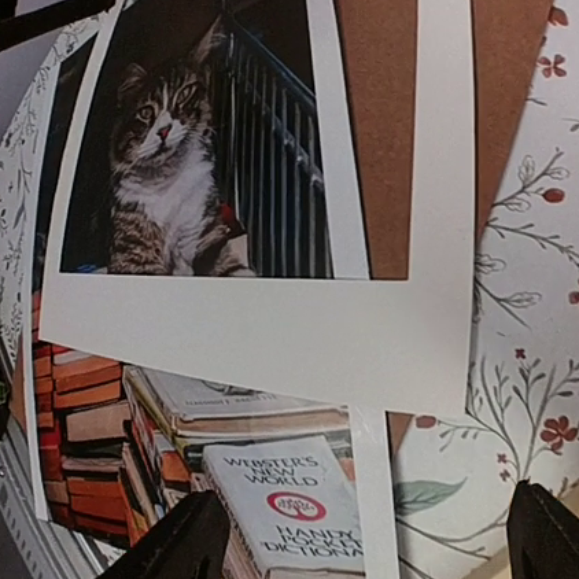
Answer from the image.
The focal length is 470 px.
Query: Ignoring left-right and up-down, how far ahead of the fingers along the tool axis is the cat @ (170, 229)? (in centimeters) Digits only.
Result: 16.4
Query: What's the horizontal offset of the cat @ (170, 229) from the tool tip in this view? (in centimeters) Digits only. Count right as positive.
Result: -10.1
